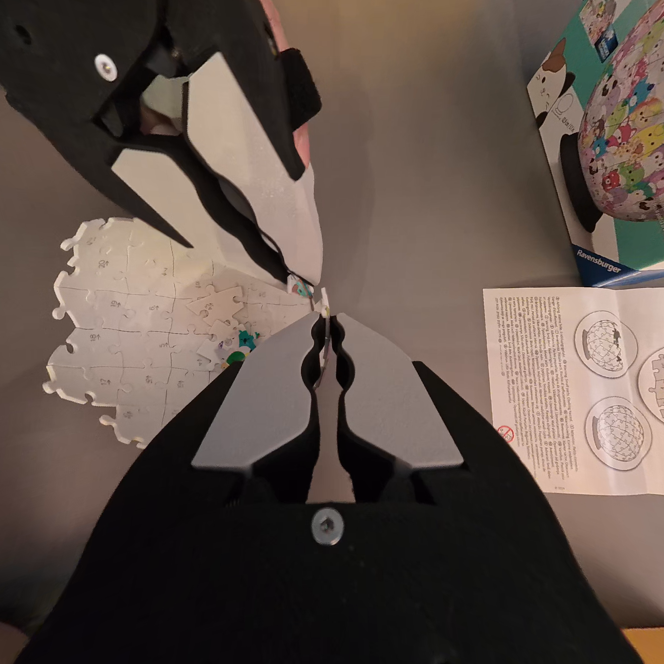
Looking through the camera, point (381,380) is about 8.7 centimetres away.
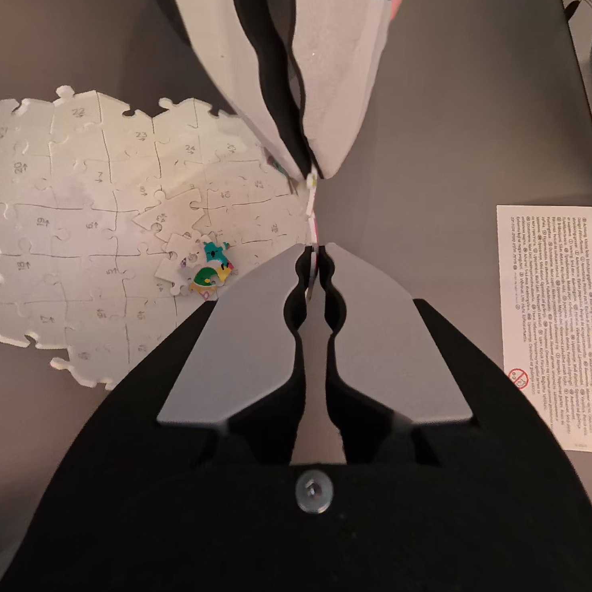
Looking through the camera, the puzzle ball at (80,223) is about 16.5 centimetres away.
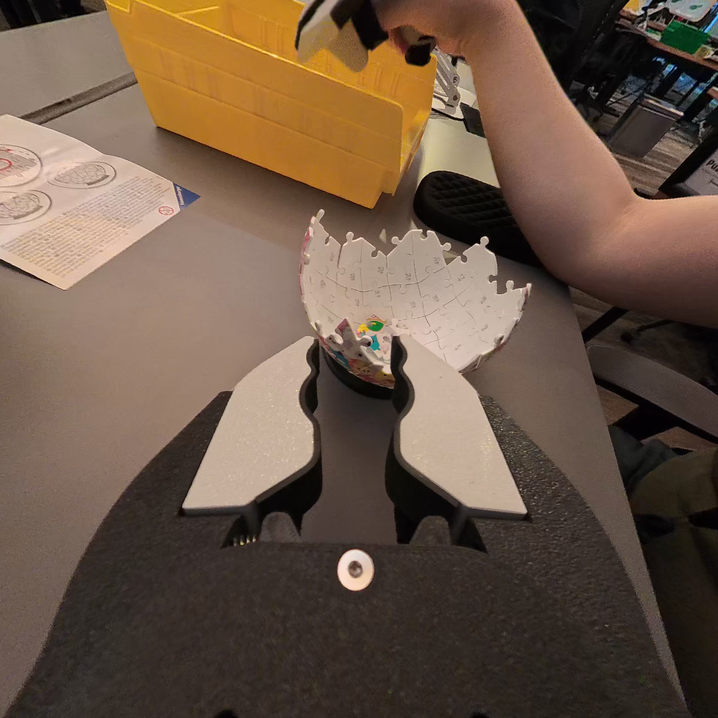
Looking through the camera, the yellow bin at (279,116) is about 29.0 centimetres away.
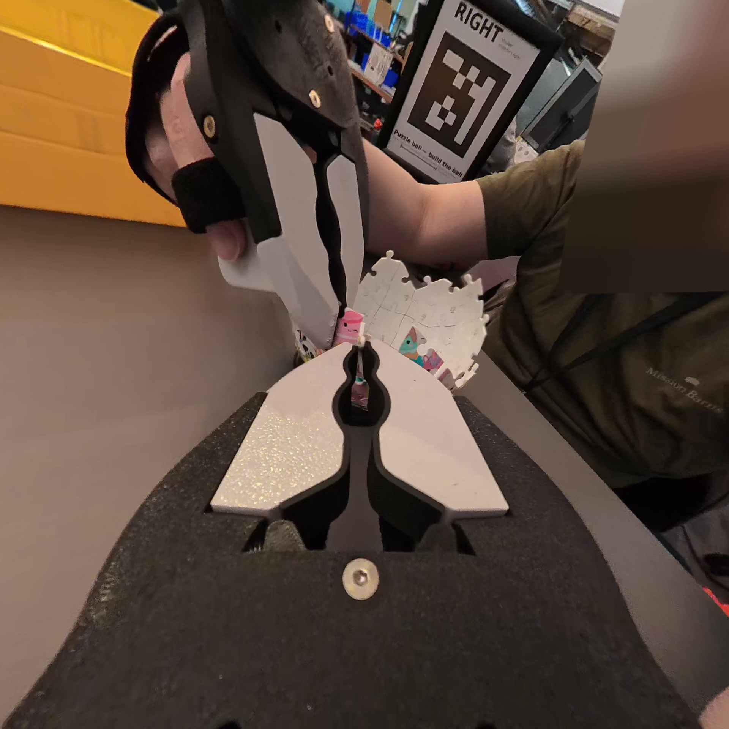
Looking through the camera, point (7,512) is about 12.0 centimetres away.
